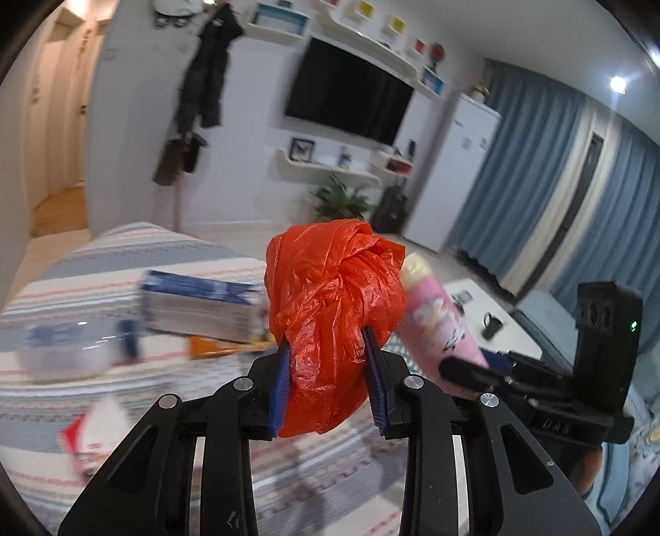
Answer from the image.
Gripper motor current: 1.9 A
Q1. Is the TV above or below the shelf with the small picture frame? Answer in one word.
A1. Above

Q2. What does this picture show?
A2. A black gripper holds a crumpled red-orange plastic item above a striped cloth with several objects on it, while another gripper holds a pink item in a room with a wall-mounted TV and blue curtains.

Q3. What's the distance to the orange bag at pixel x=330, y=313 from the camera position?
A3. 0.109 meters

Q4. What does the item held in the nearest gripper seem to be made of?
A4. It seems to be made of thin, crinkly plastic.

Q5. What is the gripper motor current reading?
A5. The gripper motor current is 1.9 A.

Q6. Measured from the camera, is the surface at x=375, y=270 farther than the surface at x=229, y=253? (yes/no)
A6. no

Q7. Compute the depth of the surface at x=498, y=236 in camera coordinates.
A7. 2.229 meters

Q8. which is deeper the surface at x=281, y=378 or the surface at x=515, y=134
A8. the surface at x=515, y=134

